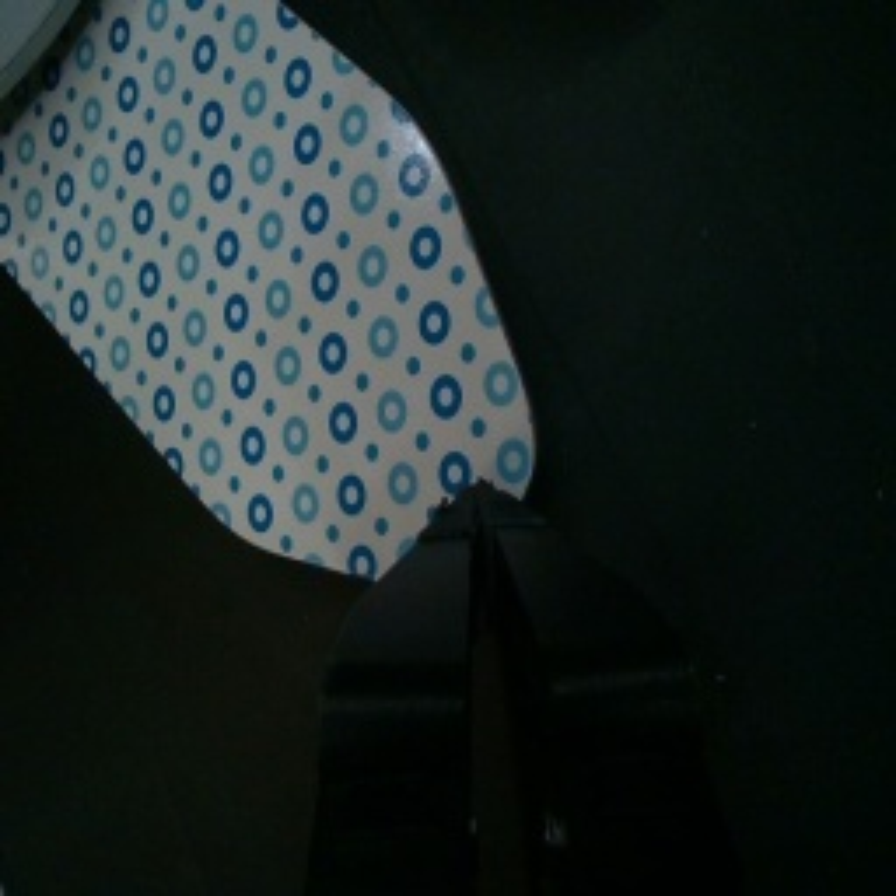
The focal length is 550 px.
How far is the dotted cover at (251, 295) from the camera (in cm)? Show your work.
True size ≈ 12.3 cm
Opposite edges: (120, 405), (430, 148)
Size in pixels = √((430 - 120)² + (405 - 148)²) = 403 px
Distance = focal length · true size / size in pixels = 550 · 12.3 / 403 = 16.8 cm
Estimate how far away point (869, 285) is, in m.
0.126
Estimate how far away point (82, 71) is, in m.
0.194
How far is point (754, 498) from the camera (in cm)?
13.3
